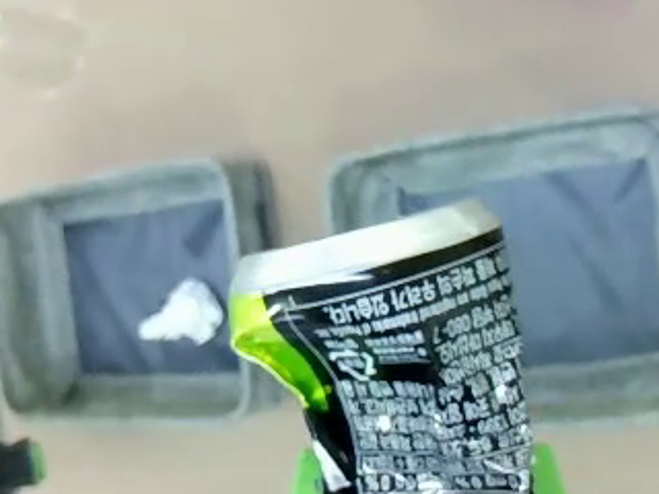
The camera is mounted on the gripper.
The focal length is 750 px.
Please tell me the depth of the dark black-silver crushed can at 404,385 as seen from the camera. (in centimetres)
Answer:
Maybe 11.3 cm.
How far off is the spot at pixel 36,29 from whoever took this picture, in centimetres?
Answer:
Estimated at 70.8 cm.
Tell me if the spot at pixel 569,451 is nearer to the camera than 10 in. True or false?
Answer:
False
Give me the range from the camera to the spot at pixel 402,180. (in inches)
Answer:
Close to 24.5 in.
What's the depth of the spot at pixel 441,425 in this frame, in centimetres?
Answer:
11.3 cm, roughly.
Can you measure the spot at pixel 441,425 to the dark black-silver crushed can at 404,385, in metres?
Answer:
My estimate is 0.009 m.
